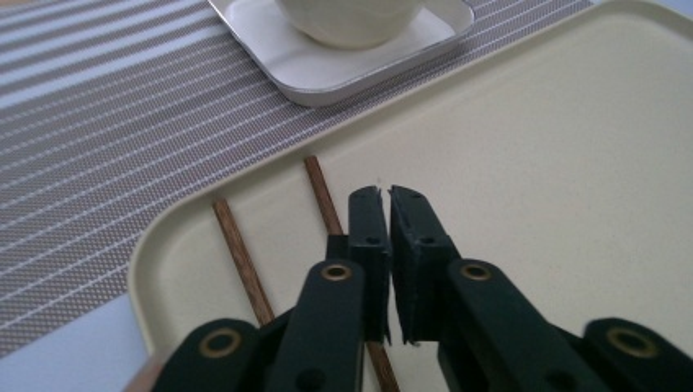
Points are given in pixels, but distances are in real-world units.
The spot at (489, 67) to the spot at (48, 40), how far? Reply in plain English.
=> Going straight from the spot at (489, 67) to the spot at (48, 40) covers 30.1 cm.
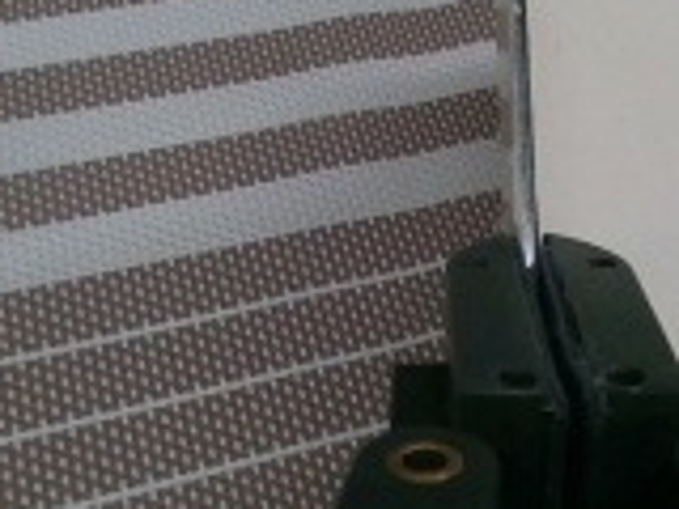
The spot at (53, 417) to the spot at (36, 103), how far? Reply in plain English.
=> Going straight from the spot at (53, 417) to the spot at (36, 103) covers 6.0 cm.
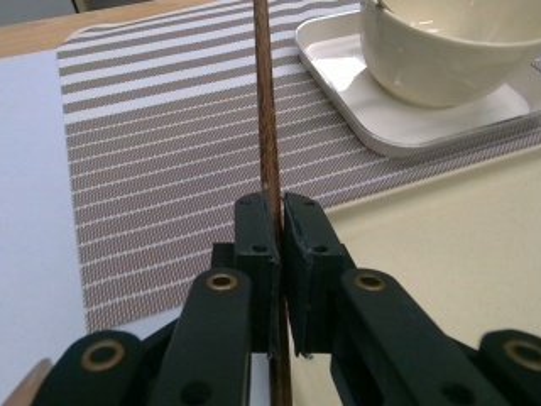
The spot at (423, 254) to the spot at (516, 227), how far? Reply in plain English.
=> Going straight from the spot at (423, 254) to the spot at (516, 227) covers 6.0 cm.
